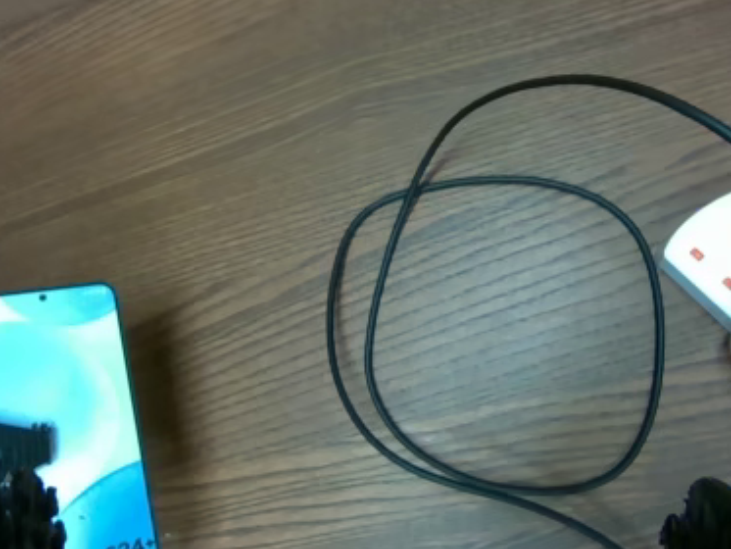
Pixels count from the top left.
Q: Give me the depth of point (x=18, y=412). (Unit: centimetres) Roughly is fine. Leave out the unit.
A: 32
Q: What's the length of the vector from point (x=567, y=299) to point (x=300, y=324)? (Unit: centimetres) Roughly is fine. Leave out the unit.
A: 17
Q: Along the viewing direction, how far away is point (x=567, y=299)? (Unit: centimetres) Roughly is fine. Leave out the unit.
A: 38
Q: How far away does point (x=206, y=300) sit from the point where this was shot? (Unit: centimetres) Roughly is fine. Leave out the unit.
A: 43
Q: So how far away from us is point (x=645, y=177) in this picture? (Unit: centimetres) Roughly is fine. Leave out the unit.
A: 38
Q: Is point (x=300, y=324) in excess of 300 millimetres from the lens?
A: yep
